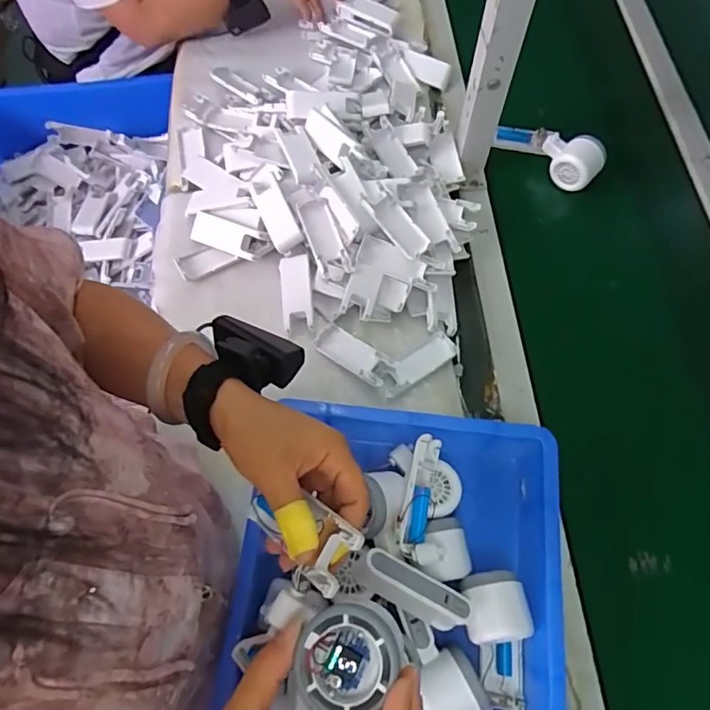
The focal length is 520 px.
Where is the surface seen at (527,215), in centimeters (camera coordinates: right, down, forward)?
(25.8, -20.9, 78.4)

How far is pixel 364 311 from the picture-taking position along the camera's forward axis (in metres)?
0.638

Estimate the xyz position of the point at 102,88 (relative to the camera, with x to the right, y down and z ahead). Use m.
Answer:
(-0.451, -0.475, 0.935)

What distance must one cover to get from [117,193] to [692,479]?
102.2 cm

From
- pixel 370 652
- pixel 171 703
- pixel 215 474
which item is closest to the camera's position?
pixel 370 652

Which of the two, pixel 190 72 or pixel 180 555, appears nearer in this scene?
pixel 180 555

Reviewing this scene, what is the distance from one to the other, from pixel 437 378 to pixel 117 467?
1.247ft

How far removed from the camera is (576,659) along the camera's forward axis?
0.501 m

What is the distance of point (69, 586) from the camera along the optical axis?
0.881 ft

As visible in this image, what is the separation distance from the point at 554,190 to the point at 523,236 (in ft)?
0.250

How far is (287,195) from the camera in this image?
0.665 metres

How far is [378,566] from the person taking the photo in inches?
17.44

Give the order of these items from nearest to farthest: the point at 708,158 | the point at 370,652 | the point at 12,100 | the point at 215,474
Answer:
the point at 370,652, the point at 215,474, the point at 708,158, the point at 12,100

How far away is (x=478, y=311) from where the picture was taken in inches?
26.03

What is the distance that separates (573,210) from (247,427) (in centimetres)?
60.8

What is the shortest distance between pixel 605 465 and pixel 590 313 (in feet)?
0.734

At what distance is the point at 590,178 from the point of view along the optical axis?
0.712 metres

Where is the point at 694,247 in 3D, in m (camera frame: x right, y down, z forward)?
(0.448, -0.141, 0.691)

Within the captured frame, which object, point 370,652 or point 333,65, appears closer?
point 370,652

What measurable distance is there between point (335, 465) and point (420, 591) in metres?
0.182

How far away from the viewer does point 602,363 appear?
2.499 feet

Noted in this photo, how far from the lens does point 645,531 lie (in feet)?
2.386

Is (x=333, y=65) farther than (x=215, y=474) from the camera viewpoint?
Yes
